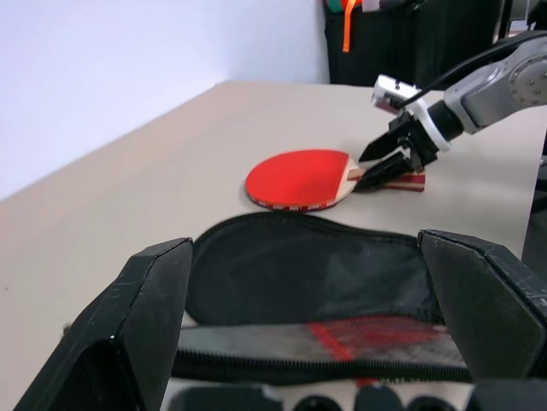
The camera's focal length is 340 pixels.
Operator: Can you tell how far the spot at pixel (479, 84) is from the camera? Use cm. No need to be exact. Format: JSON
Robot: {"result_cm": 34}
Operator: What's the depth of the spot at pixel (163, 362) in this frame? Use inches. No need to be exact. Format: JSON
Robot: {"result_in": 3}
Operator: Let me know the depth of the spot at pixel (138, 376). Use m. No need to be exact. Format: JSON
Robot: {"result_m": 0.06}
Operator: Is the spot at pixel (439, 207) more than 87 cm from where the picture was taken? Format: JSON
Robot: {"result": false}
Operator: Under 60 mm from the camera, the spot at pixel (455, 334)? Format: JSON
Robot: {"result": false}
